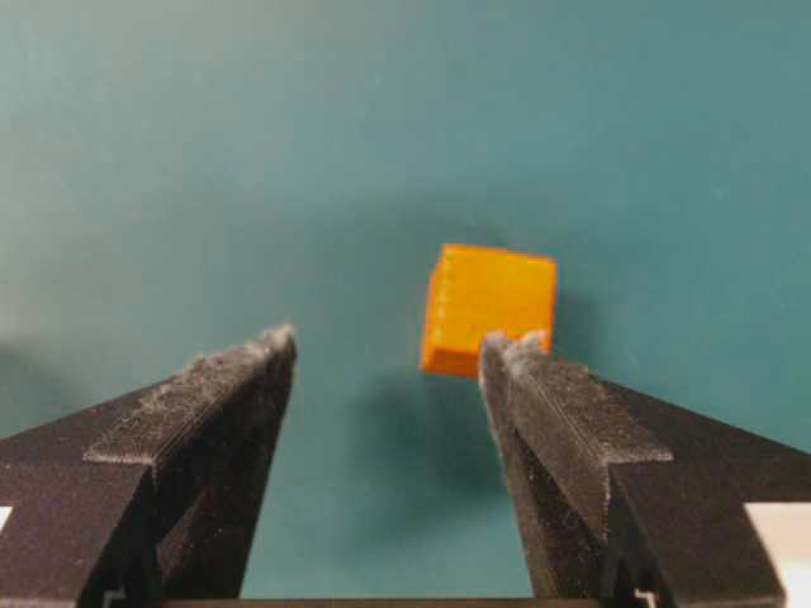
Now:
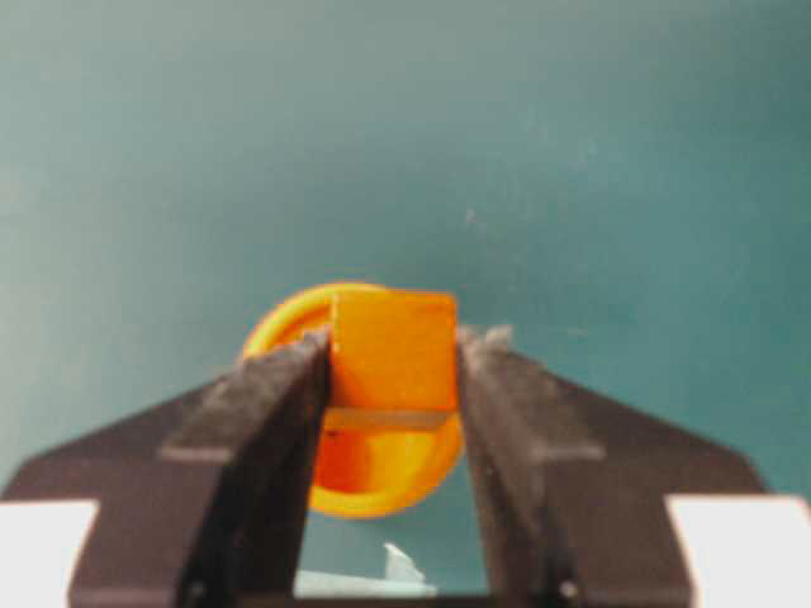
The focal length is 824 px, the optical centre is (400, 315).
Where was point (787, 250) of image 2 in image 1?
[443, 40]
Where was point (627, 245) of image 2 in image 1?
[210, 88]
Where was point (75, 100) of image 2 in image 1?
out of view
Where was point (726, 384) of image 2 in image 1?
[383, 239]
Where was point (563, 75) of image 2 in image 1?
out of view
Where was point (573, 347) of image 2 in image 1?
[149, 245]
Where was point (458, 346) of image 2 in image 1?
moved
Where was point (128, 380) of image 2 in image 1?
out of view
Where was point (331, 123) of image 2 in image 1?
out of view
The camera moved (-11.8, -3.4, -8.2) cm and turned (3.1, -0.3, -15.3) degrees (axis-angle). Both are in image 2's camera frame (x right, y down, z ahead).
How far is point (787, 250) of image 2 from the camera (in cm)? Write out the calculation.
Match in image 1: (443, 40)
Lens distortion: small
Without the rotation = (443, 40) rotated by (-3.1, 0.3, 15.3) degrees = (511, 109)
Disparity in x = 511 − 787 = -276 px
Pixels from centre = 511 − 400 = 111 px
Depth = (focal length × move right − pixels from centre × move ahead) / disparity = (824 × (-11.8) − 111 × (-8.2)) / (-276) = (-9723.2 − (-910.2)) / (-276) = -8813 / (-276) = 31.9 cm
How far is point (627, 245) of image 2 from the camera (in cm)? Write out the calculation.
Match in image 1: (210, 88)
Lens distortion: small
Without the rotation = (210, 88) rotated by (-3.1, 0.3, 15.3) degrees = (277, 94)
Disparity in x = 277 − 627 = -350 px
Pixels from centre = 277 − 400 = -123 px
Depth = (focal length × move right − pixels from centre × move ahead) / disparity = (824 × (-11.8) − (-123) × (-8.2)) / (-350) = (-9723.2 − 1008.6) / (-350) = -10731.8 / (-350) = 30.7 cm
